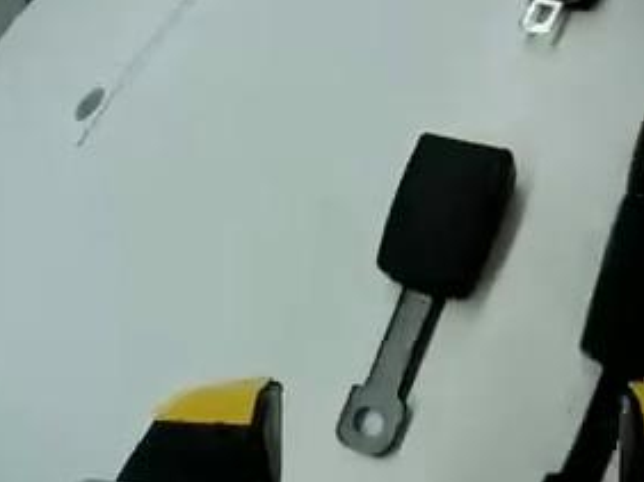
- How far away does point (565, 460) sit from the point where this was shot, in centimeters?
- 18.2 cm or so.
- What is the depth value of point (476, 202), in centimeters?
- Looks like 22.6 cm.
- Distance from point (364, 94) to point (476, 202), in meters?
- approx 0.120 m
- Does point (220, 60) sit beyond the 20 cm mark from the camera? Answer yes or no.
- yes
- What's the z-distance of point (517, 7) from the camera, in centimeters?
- Approximately 28.7 cm.
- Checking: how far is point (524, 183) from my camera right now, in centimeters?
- The camera is 23.9 cm from point (524, 183).
